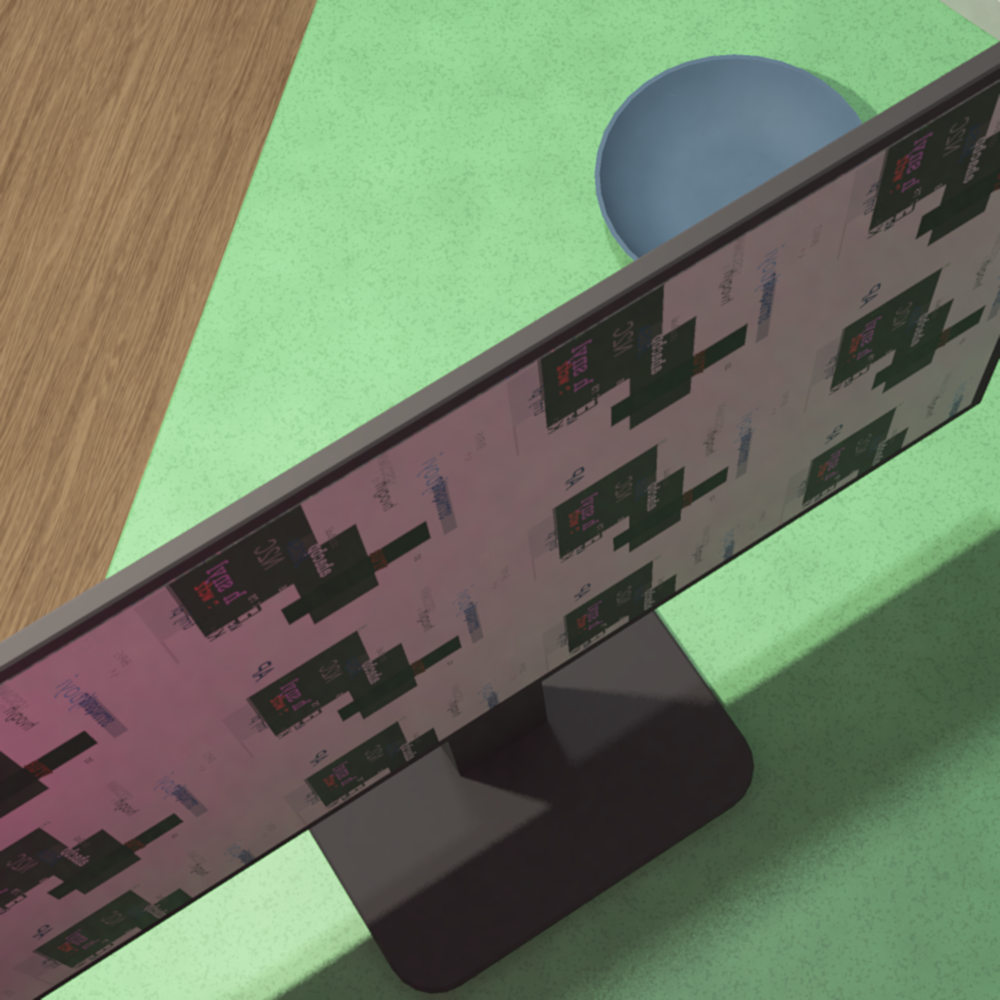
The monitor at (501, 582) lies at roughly 29.1 inches from the camera.
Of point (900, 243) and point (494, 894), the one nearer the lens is point (900, 243).
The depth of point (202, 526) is 22.1 inches.
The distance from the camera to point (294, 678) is 27.4 inches.
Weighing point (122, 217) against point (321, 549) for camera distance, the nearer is point (321, 549).
